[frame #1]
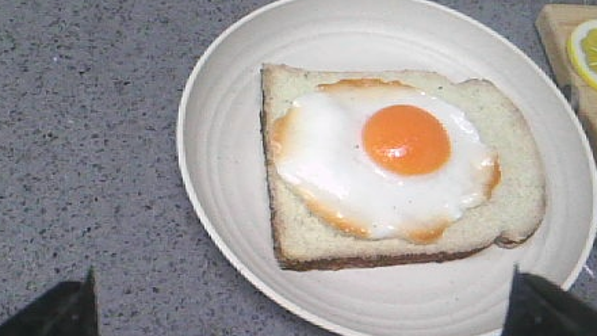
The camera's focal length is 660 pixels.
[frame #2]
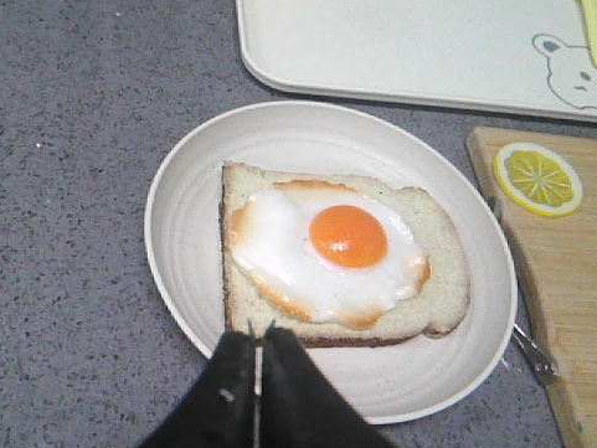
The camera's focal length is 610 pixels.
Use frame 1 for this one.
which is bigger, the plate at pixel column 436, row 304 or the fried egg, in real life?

plate

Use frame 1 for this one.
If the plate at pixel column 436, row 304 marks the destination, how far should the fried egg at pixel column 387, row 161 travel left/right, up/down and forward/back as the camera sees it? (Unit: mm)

right 20; down 62; back 11

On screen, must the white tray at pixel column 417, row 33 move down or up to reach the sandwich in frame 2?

down

